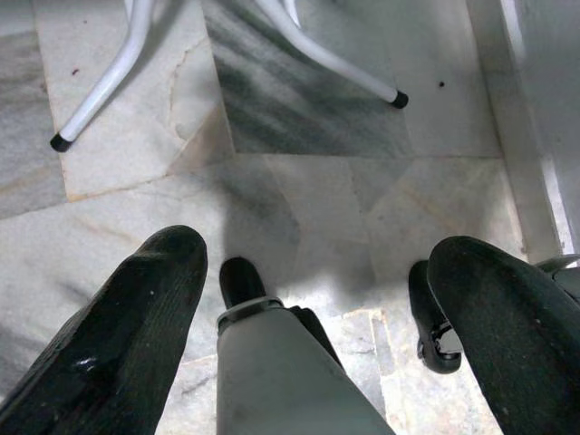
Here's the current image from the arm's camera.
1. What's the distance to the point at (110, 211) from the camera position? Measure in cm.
Maybe 62.7 centimetres.
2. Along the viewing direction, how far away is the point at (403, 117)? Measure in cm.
I'd say 68.0 centimetres.
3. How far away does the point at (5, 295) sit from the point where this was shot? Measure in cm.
The camera is 61.2 centimetres from the point at (5, 295).
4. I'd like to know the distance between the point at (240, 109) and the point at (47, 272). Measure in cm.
It comes to 43.1 centimetres.
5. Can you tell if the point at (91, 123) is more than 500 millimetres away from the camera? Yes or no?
Yes
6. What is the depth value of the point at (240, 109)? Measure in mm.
Maybe 652 millimetres.
